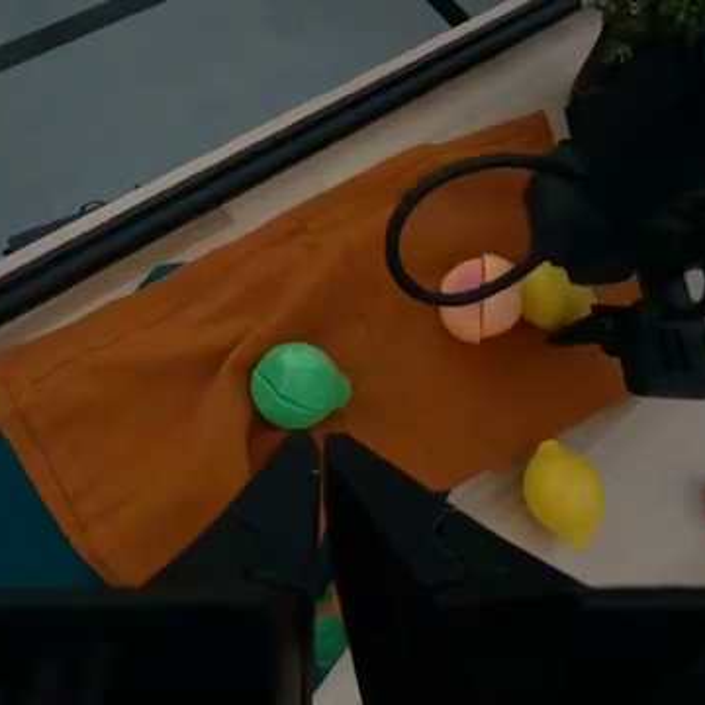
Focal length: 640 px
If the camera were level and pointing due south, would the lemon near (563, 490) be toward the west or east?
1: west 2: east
1
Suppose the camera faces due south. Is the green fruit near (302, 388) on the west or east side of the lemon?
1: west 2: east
2
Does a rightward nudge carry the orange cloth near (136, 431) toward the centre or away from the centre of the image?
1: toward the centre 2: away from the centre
1
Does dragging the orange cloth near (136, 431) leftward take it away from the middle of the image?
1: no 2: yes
2
